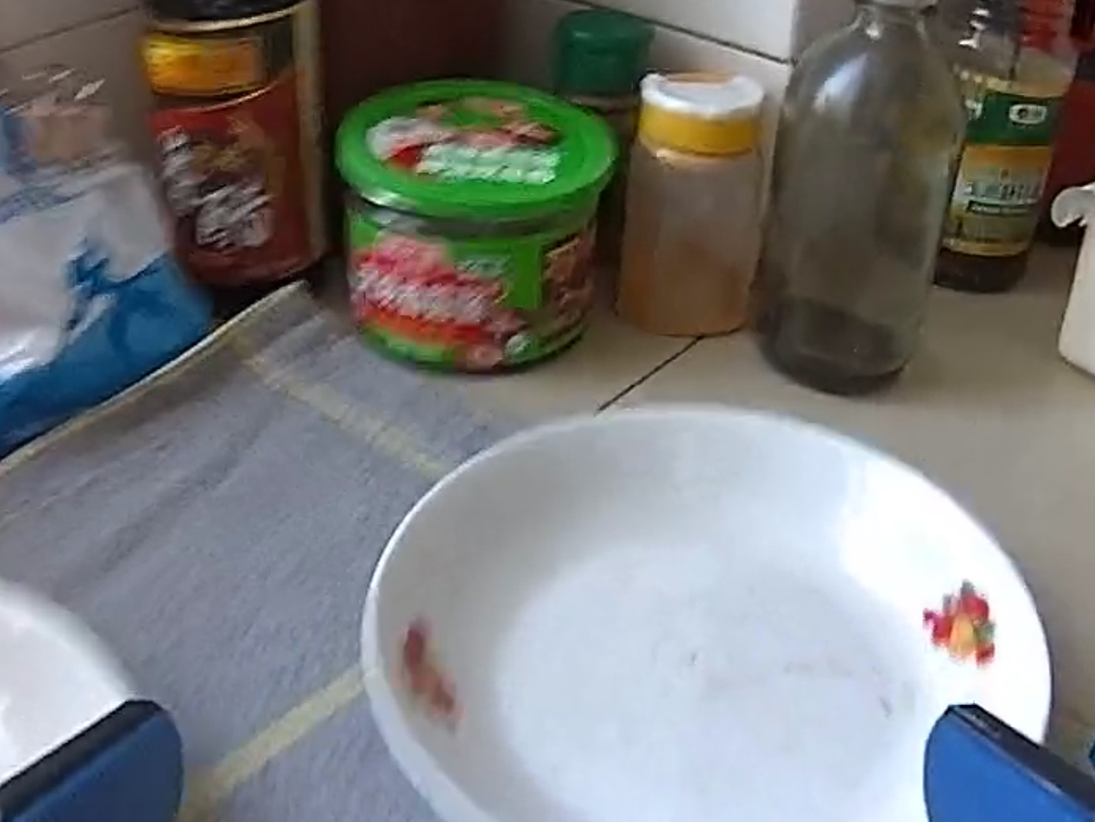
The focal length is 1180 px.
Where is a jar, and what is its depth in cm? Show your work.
Position in the image: (687, 232)
Edges: (682, 336), (703, 72)
Apparent size = √((703 − 682)² + (336 − 72)²) = 265 px
True size ≈ 10.5 cm
Distance from the camera = focal length × true size ÷ apparent size = 1180 × 10.5 ÷ 265 = 46.8 cm
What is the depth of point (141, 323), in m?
0.410
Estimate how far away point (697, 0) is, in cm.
45.5
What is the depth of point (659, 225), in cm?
45.1
